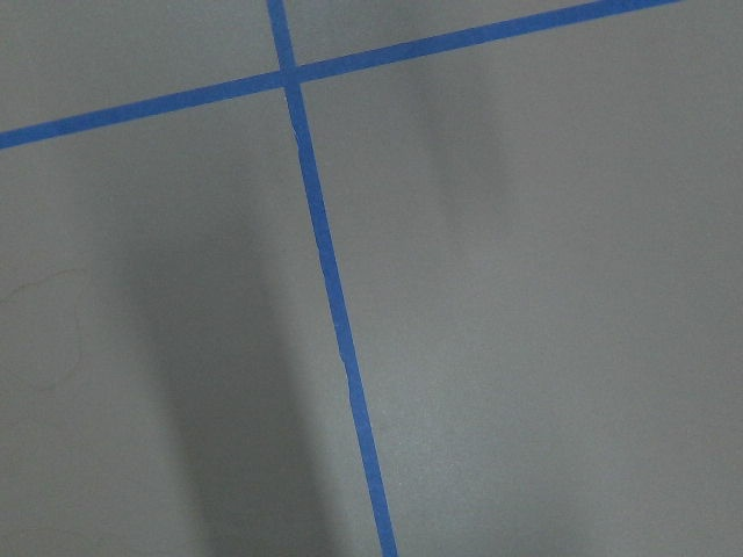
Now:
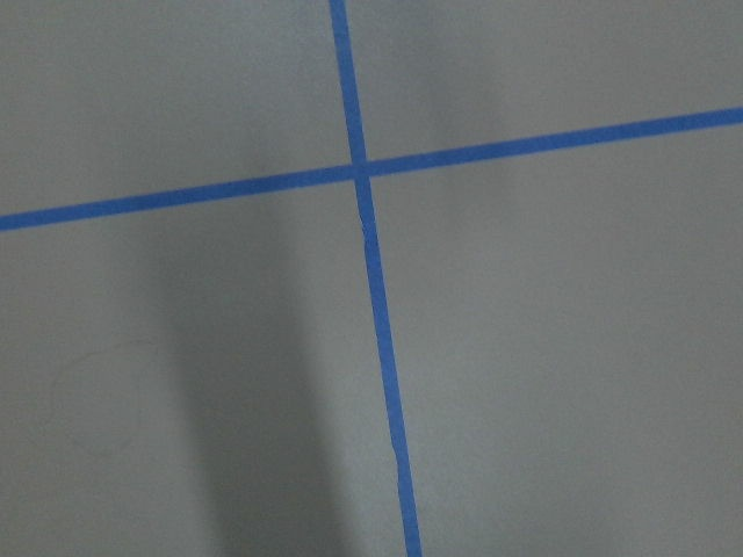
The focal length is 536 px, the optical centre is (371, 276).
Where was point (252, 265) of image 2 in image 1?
[184, 183]
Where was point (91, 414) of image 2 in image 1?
[31, 350]
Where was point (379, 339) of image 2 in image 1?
[321, 253]
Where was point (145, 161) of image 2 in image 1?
[66, 82]
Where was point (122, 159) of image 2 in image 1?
[42, 82]
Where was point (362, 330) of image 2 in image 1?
[303, 244]
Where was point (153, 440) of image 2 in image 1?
[97, 373]
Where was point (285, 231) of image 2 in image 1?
[215, 146]
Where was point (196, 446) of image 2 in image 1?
[141, 376]
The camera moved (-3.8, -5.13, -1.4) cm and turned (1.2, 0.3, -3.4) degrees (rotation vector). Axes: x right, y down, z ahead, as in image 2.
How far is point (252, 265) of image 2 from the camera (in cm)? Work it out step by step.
In image 1: (184, 183)
Lens distortion: small
Without the rotation = (184, 183) rotated by (-1.2, -0.3, 3.4) degrees = (187, 183)
Shift in y = 183 - 265 = -82 px
Pixels from centre = 183 - 276 = -93 px
Depth = (focal length × move down - pixels from centre × move ahead) / shift = (536 × (-5.13) - (-93) × (-1.4)) / (-82) = (-2749.68 - 130.2) / (-82) = -2879.88 / (-82) = 35.1 cm
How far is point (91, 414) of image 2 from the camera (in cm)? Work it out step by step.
In image 1: (31, 350)
Lens distortion: small
Without the rotation = (31, 350) rotated by (-1.2, -0.3, 3.4) degrees = (22, 341)
Shift in y = 341 - 414 = -73 px
Pixels from centre = 341 - 276 = 65 px
Depth = (focal length × move down - pixels from centre × move ahead) / shift = (536 × (-5.13) - 65 × (-1.4)) / (-73) = (-2749.68 - (-91)) / (-73) = -2658.68 / (-73) = 36.4 cm
